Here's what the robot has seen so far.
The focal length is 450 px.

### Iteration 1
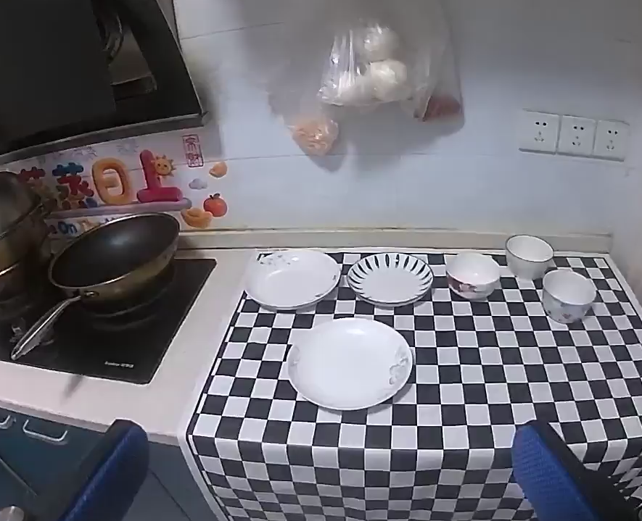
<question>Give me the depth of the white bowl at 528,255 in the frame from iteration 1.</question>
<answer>92.4 centimeters</answer>
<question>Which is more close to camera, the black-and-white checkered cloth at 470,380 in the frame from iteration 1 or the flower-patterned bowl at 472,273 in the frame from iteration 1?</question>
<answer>The black-and-white checkered cloth</answer>

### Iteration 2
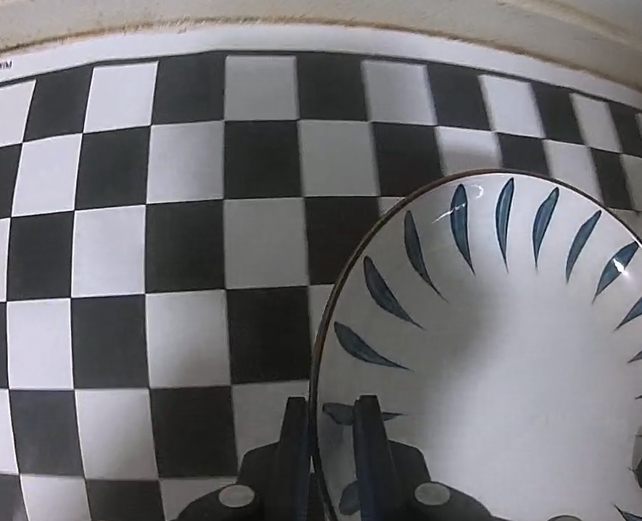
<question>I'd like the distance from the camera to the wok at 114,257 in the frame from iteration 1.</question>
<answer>98.0 centimeters</answer>
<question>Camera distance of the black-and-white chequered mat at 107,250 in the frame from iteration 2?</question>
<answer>21.6 centimeters</answer>
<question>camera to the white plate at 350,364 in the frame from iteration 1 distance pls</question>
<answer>74.8 centimeters</answer>
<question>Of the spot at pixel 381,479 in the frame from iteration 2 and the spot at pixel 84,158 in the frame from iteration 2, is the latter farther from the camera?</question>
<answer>Yes</answer>
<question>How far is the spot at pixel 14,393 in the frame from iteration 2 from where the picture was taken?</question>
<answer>18.9 centimeters</answer>
